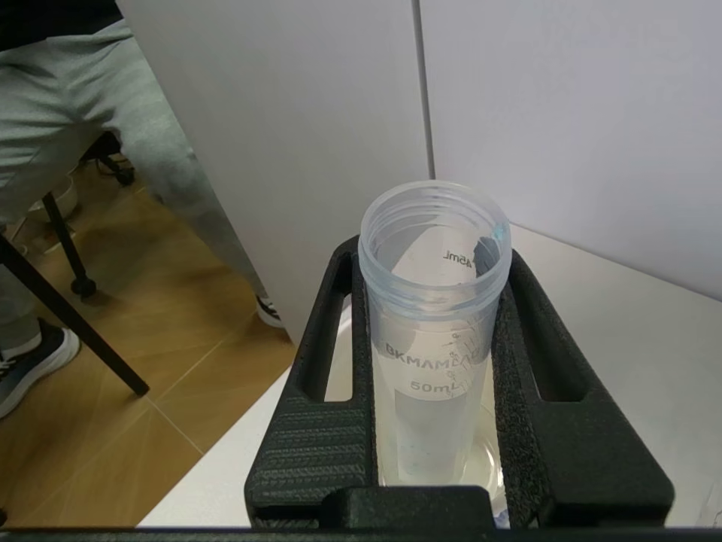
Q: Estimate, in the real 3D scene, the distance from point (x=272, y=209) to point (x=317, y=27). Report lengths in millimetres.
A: The segment joining point (x=272, y=209) and point (x=317, y=27) has a length of 328 mm.
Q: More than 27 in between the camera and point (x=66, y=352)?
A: Yes
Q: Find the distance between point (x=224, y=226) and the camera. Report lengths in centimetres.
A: The range from the camera to point (x=224, y=226) is 110.5 cm.
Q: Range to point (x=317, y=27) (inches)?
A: Point (x=317, y=27) appears at a camera distance of 13.8 in.
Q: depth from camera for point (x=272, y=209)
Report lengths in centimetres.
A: Point (x=272, y=209) sits 65.3 cm from the camera.
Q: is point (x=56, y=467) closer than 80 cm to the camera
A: No
